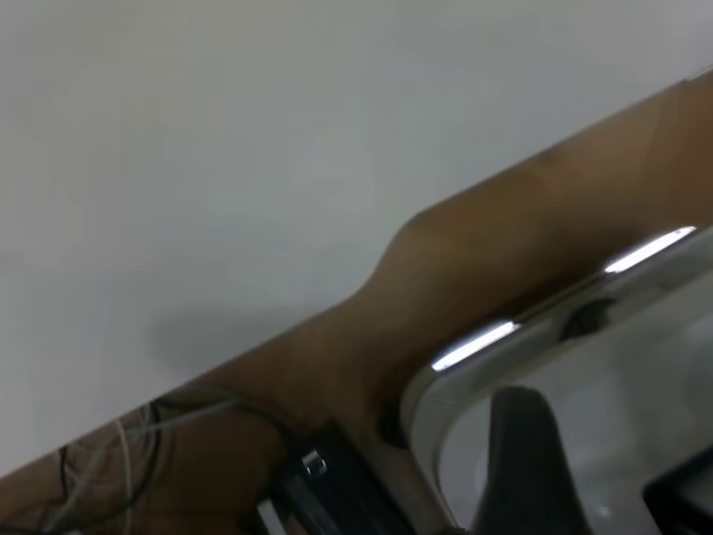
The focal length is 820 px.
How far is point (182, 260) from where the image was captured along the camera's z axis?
0.470 m

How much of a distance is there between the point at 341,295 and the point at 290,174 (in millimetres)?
76

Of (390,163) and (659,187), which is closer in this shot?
(390,163)

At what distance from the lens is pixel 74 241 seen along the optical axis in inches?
18.27

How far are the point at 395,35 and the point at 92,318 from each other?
0.236 metres

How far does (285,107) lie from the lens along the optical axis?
0.475 meters

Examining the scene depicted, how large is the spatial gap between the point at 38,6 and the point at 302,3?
0.471 feet

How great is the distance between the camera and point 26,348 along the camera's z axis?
0.463m

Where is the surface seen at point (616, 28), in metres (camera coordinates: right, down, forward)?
(0.156, -0.144, 0.492)

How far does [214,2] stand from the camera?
1.541 ft

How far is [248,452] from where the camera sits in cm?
85.3

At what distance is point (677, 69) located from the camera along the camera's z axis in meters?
0.496

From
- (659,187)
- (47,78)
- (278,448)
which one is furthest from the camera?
(659,187)

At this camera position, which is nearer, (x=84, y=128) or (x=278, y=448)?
(x=84, y=128)

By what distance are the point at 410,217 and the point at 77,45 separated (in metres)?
0.208

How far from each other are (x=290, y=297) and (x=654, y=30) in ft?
0.890

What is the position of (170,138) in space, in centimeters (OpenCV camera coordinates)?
(-10.4, -7.3, 46.9)

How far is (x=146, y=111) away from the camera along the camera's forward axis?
1.532 feet

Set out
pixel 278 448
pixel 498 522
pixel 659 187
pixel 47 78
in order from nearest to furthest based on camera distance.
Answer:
pixel 498 522, pixel 47 78, pixel 278 448, pixel 659 187

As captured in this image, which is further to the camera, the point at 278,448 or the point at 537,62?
the point at 278,448

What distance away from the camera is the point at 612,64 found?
493mm

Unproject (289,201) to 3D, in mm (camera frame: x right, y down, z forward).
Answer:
(-39, -38, 476)

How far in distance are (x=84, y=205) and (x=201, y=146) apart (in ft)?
0.235
